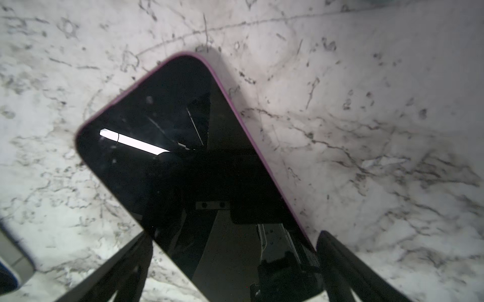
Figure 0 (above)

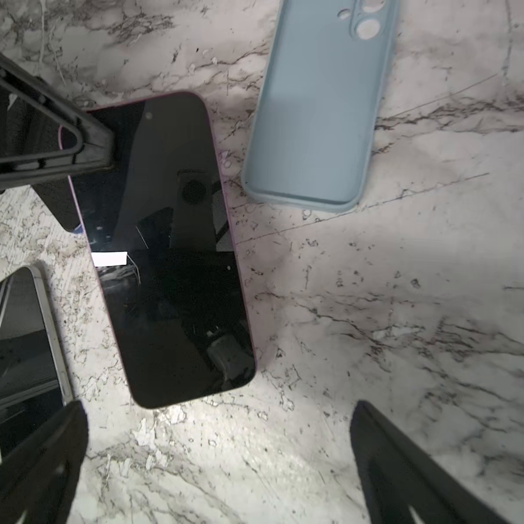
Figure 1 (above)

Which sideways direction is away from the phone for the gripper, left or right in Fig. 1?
Right

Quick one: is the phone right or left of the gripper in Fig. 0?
Left

